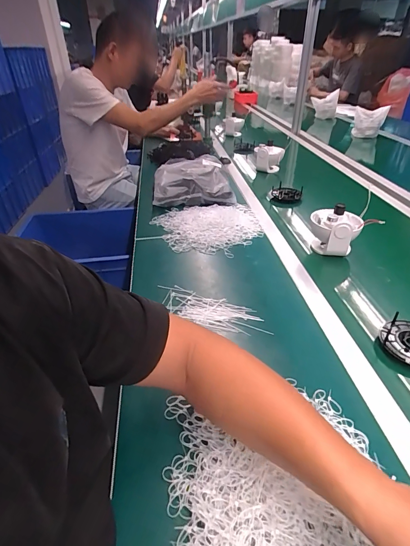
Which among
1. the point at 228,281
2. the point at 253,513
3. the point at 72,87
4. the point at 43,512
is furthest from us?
the point at 72,87

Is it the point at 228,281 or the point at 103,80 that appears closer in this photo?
the point at 228,281

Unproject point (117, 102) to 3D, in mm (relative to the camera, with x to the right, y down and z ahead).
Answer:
(-339, -664, 1247)

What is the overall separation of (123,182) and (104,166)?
0.389 feet

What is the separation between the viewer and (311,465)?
0.279m

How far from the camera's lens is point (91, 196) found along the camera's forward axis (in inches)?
59.68

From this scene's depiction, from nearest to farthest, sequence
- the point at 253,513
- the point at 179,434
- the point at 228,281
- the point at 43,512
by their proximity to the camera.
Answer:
the point at 43,512 < the point at 253,513 < the point at 179,434 < the point at 228,281

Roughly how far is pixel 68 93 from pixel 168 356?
128.4 cm

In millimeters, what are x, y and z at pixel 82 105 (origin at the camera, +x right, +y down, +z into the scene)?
(-474, -652, 1247)

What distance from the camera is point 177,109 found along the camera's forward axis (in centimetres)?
144.8

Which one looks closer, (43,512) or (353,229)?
(43,512)

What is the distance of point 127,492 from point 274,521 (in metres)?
0.163

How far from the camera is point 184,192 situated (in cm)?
99.7

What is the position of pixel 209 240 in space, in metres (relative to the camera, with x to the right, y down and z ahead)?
(0.012, -0.082, 0.823)

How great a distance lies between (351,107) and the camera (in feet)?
7.679

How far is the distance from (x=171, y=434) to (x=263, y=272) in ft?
1.359

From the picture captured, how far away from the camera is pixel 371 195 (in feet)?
3.758

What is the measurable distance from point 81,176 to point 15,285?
4.464 ft

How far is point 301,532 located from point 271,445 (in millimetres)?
95

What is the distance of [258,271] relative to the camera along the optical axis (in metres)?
0.731

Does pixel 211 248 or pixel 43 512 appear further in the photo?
pixel 211 248

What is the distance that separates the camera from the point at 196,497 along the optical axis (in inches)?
13.80

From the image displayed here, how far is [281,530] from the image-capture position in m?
0.315
